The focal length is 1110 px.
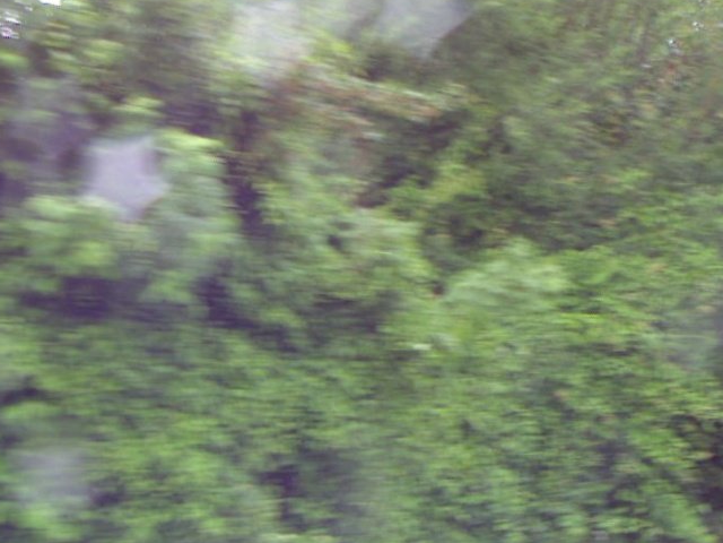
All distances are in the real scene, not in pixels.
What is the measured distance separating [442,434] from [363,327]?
0.91 meters

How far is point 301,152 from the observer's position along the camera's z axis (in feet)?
23.1

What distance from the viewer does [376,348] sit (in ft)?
25.1

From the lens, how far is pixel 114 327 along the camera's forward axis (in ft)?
20.9

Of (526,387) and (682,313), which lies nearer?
(526,387)

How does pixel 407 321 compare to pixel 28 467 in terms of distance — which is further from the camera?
pixel 407 321

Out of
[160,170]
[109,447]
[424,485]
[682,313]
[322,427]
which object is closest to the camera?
[160,170]

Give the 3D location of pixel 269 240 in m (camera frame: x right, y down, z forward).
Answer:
(-0.59, -0.19, 7.16)

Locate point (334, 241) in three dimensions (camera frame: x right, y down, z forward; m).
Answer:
(-0.20, -0.19, 7.73)

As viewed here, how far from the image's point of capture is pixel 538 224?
1023 cm

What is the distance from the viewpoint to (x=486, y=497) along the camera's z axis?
787 centimetres

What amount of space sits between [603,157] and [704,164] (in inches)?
31.4

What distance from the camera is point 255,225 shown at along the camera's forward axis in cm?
727

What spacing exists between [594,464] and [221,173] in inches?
151

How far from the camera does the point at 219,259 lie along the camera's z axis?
6.89m

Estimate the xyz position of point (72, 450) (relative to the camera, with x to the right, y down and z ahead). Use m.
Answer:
(-1.61, 0.95, 6.04)

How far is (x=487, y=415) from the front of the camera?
8.30 meters

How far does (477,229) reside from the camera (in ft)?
33.3

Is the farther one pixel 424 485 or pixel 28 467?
pixel 424 485

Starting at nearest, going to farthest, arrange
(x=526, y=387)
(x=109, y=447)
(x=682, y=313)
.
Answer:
1. (x=109, y=447)
2. (x=526, y=387)
3. (x=682, y=313)

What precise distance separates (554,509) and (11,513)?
160 inches

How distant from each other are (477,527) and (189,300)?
2.68 metres

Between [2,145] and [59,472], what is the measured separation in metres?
1.90
